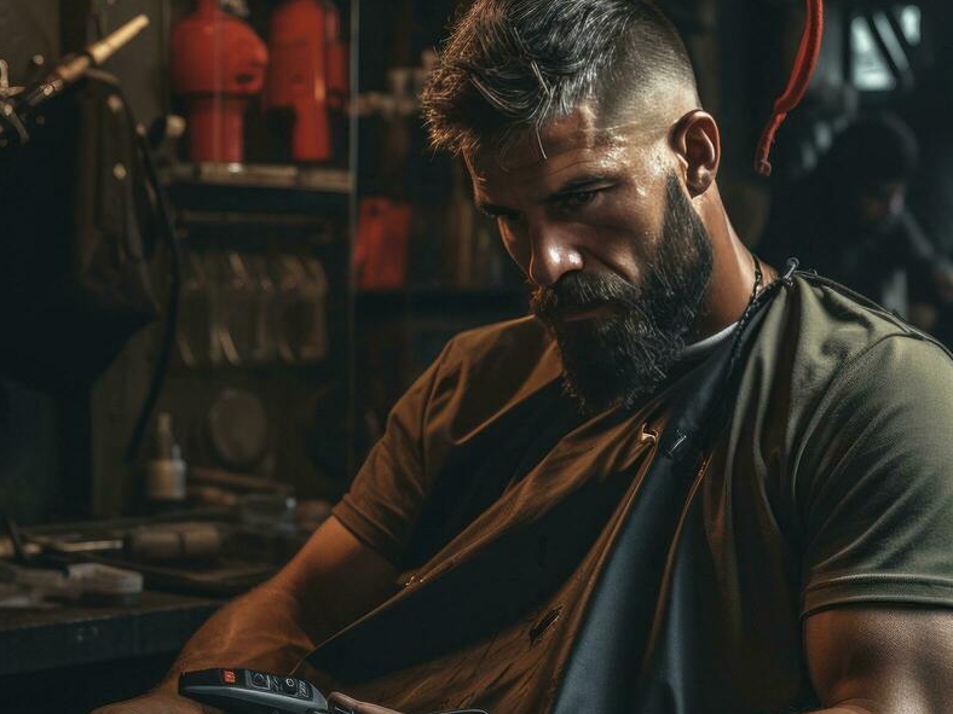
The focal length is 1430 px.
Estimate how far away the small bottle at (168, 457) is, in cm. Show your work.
Endpoints: (166, 411), (165, 504)
True span ≈ 20.5 cm
Apparent span = sqrt((166 - 165)^2 + (504 - 411)^2) = 93 px
Distance = focal length * true span / apparent span = 1430 * 20.5 / 93 = 315.2 cm
